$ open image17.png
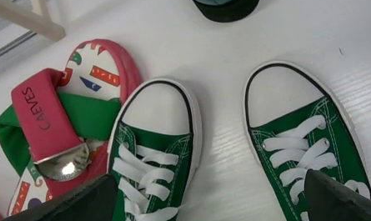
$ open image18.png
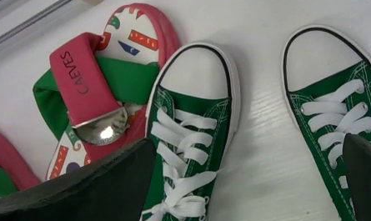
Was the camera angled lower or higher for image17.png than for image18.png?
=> higher
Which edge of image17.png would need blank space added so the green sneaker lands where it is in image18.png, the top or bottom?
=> bottom
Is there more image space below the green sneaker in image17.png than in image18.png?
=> no
